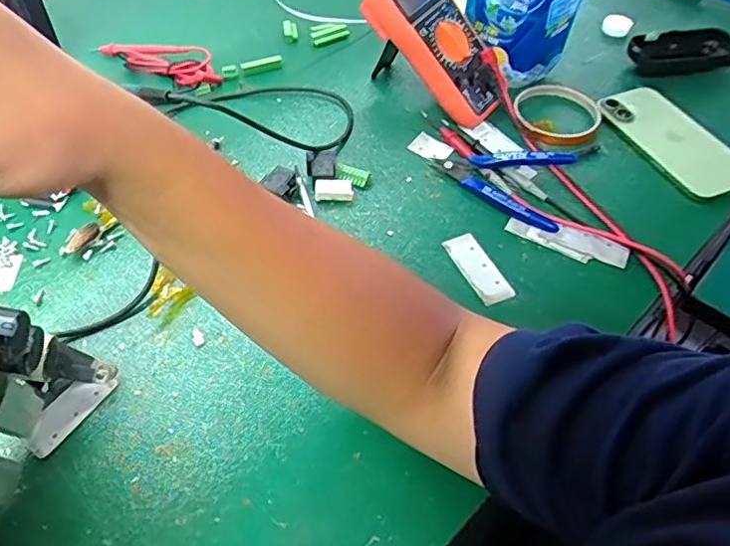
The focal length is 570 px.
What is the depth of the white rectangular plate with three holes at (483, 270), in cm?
46.7
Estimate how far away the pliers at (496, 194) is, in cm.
50.9
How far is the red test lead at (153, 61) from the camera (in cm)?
65.7
